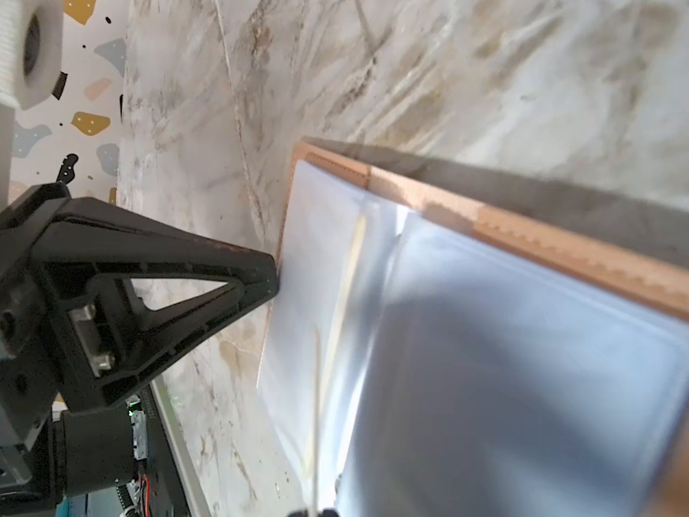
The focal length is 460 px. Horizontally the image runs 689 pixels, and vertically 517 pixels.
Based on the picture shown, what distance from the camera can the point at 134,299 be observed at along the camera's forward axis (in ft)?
0.543

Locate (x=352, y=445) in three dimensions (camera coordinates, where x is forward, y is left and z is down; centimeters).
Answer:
(14.1, -0.2, 5.4)

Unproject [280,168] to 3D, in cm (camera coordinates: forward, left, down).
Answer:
(19.8, 2.8, -3.6)

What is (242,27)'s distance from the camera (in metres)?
0.232

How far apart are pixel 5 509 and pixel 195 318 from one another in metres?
0.250

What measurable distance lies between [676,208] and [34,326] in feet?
0.523

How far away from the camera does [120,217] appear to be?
0.150 m

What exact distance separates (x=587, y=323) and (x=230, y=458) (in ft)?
0.687

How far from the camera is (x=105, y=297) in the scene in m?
0.153

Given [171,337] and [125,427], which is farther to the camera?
[125,427]

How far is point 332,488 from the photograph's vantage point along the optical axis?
0.150 metres

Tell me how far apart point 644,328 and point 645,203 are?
2.2 cm

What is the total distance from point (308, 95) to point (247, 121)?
0.057 m

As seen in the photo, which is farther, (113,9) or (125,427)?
(113,9)

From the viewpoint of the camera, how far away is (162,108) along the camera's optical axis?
353mm

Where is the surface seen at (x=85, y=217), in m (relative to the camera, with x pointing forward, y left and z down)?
(0.145, 0.085, -0.012)

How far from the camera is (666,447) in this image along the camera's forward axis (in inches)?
3.00

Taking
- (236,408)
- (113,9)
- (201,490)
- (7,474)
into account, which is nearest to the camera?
(7,474)

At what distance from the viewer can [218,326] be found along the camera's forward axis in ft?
0.553

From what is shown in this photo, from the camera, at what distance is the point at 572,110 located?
0.098 metres

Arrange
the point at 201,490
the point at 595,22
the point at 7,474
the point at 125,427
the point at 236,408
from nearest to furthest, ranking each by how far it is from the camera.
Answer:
1. the point at 595,22
2. the point at 7,474
3. the point at 236,408
4. the point at 201,490
5. the point at 125,427

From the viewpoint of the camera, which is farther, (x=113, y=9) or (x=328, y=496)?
(x=113, y=9)

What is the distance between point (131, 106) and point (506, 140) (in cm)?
43.6
